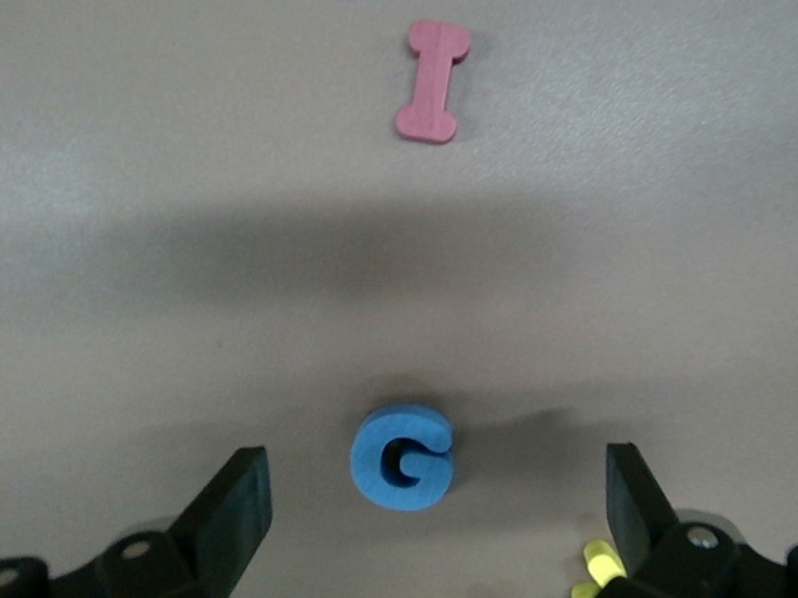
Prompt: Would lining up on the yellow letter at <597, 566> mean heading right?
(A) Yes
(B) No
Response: (A) Yes

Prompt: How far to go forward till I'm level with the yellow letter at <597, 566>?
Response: 0.2 in

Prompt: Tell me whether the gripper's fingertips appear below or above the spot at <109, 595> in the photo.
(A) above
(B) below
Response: (A) above

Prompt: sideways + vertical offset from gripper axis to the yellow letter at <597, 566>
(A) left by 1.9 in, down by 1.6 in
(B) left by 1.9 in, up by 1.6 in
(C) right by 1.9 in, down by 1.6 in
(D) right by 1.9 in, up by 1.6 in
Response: (C) right by 1.9 in, down by 1.6 in

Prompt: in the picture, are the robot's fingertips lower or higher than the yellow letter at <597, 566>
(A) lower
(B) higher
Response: (B) higher

